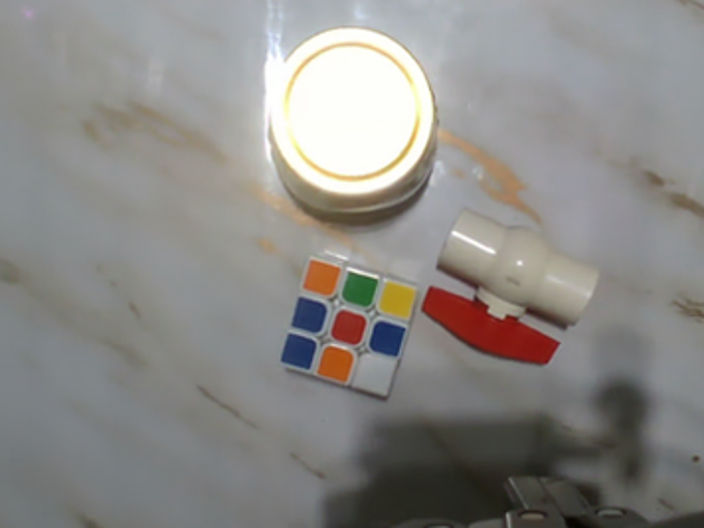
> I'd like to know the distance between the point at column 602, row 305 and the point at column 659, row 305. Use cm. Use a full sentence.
distance from the point at column 602, row 305 to the point at column 659, row 305 is roughly 3 cm
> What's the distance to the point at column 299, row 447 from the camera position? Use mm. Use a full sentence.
In camera coordinates, the point at column 299, row 447 has a depth of 474 mm.
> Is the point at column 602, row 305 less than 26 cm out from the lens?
No
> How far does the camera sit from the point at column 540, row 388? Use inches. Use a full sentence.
The distance from the camera to the point at column 540, row 388 is 19 in.
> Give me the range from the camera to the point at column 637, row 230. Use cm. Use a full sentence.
The distance from the camera to the point at column 637, row 230 is 47 cm.
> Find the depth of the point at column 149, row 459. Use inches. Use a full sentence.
The camera is separated from the point at column 149, row 459 by 19 in.
